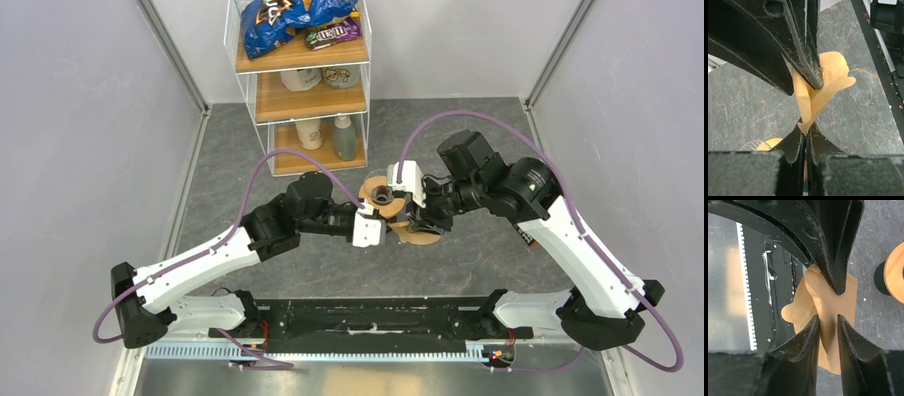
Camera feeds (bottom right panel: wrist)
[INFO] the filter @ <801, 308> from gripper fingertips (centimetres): 3.0
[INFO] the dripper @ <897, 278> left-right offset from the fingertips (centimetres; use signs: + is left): -12.0
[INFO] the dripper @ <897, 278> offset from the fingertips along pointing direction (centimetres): 14.0
